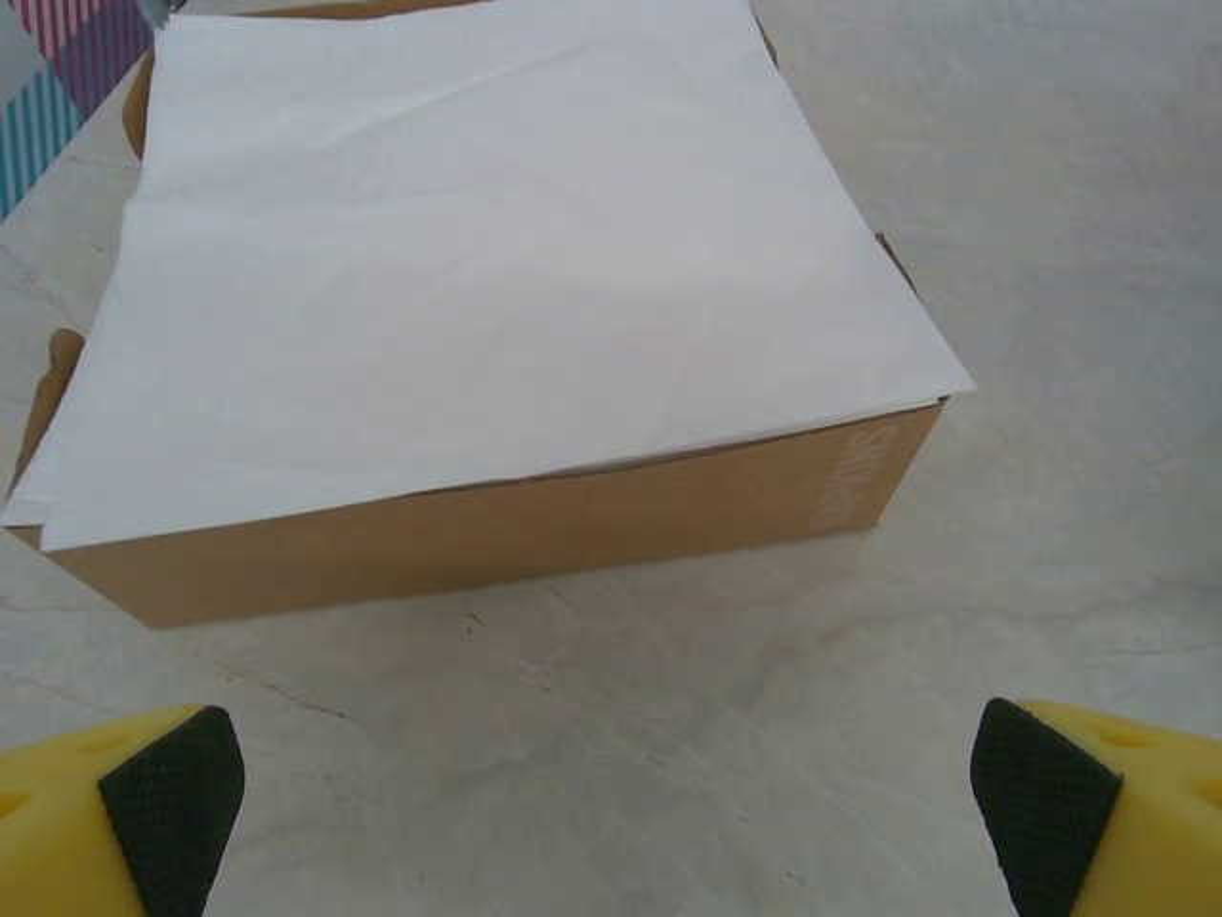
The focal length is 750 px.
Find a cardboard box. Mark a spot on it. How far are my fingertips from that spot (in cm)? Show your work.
Where the fingertips would meet: pixel (606, 744), depth: about 9.3 cm
Cardboard box: pixel (499, 526), depth: about 17.6 cm
Forward = object depth - fingertip depth = 17.6 - 9.3 = 8.3 cm
Right of the fingertips: about -2.4 cm
Down from the fingertips: about -2.0 cm
Distance = sqrt(forward^2 + right^2 + down^2) = sqrt(8.3^2 + (-2.4)^2 + (-2.0)^2) = 8.9 cm
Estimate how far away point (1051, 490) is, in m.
0.220
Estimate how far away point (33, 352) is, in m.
0.257
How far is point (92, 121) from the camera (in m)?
0.331
